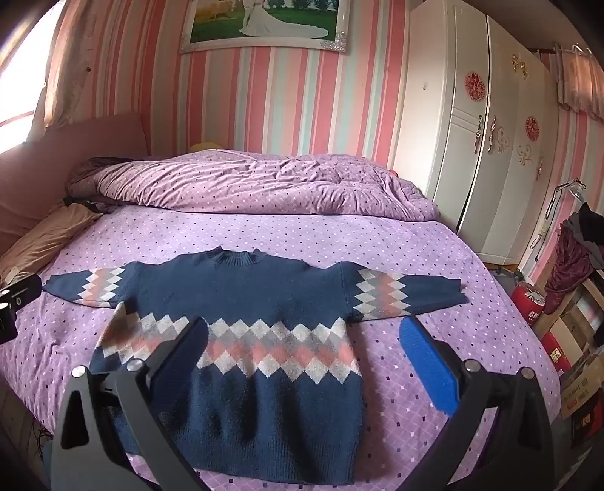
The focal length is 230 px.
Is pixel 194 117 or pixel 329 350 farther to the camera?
pixel 194 117

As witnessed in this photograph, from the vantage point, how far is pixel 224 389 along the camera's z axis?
0.31 meters

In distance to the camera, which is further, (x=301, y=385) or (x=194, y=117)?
(x=194, y=117)

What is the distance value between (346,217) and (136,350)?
911 mm

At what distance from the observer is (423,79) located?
115.2 centimetres

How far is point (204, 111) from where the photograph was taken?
1.53 m

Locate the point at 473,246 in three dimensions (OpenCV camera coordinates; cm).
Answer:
(138.4, -1.7, 151.1)

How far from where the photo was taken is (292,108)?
156.6cm

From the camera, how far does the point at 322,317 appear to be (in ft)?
1.65

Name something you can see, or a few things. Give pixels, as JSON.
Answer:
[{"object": "red canister", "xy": [530, 302]}]

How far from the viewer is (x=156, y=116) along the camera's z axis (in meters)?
1.49

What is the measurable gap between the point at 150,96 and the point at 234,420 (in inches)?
90.02

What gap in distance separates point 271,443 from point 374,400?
191 millimetres

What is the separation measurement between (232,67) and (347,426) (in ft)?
6.84

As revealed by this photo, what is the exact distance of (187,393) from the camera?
0.30 meters

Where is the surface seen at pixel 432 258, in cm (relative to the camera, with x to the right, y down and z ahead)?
(47.5, 3.8, 76.1)

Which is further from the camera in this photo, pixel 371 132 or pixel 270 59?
pixel 371 132

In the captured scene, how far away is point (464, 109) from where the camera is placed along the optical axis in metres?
1.01
